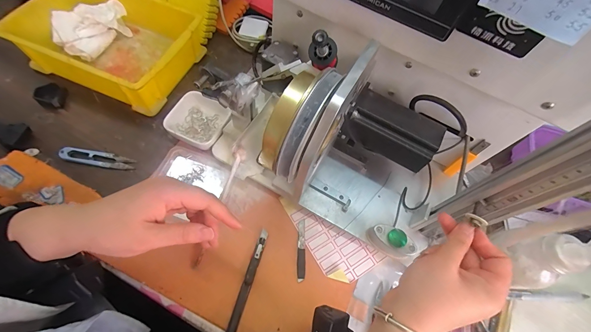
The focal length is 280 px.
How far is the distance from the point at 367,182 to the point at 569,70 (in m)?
0.243

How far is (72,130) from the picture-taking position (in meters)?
0.424

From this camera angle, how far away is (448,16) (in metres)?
0.233

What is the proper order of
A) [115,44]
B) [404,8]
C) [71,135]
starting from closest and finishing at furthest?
1. [404,8]
2. [71,135]
3. [115,44]

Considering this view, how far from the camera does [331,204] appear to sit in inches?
15.36

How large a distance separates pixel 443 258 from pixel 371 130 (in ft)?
0.541

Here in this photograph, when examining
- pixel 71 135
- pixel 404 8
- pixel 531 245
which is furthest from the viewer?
pixel 71 135

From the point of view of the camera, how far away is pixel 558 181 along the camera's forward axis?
210mm

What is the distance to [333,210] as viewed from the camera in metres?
0.387

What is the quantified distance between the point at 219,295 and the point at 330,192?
19.5cm

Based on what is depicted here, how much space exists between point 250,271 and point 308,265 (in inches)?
2.99

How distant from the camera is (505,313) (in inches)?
14.20

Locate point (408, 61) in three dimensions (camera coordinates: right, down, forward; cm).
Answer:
(13.4, -12.3, 32.7)

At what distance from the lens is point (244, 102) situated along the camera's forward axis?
1.124 feet

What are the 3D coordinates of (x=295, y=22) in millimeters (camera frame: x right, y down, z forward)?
(0, -191, 367)

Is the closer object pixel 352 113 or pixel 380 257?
pixel 352 113

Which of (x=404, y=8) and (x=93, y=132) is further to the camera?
(x=93, y=132)

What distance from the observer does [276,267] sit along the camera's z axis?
36.1 centimetres

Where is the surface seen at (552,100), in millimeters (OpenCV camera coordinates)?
(230, -59, 248)

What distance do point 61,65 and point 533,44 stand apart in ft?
1.873

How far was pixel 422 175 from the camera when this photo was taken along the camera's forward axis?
1.386 ft

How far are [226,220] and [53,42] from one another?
0.452 m

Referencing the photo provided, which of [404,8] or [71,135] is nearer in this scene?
[404,8]
